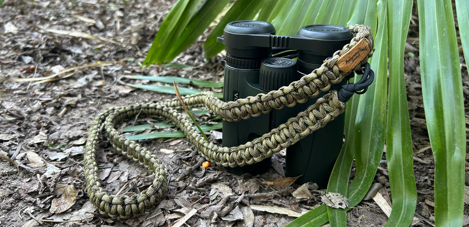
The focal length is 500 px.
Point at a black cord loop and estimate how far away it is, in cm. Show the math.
Pixel: (358, 85)
Opposite edges: (340, 100), (371, 70)
Apparent size = √((371 − 340)² + (100 − 70)²) = 43 px
Real size ≈ 4.0 cm
Distance from the camera = focal length × real size ÷ apparent size = 500 × 4.0 ÷ 43 = 46.5 cm
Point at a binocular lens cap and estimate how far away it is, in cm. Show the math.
Pixel: (325, 32)
Opposite edges: (298, 31), (351, 34)
Apparent size = √((351 − 298)² + (34 − 31)²) = 53 px
Real size ≈ 4.9 cm
Distance from the camera = focal length × real size ÷ apparent size = 500 × 4.9 ÷ 53 = 46.2 cm
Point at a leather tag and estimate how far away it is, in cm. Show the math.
Pixel: (353, 56)
Opposite edges: (339, 69), (367, 43)
Apparent size = √((367 − 339)² + (69 − 43)²) = 38 px
Real size ≈ 3.4 cm
Distance from the camera = focal length × real size ÷ apparent size = 500 × 3.4 ÷ 38 = 44.7 cm
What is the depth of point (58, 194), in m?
0.533
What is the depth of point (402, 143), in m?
0.473
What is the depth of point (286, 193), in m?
0.520
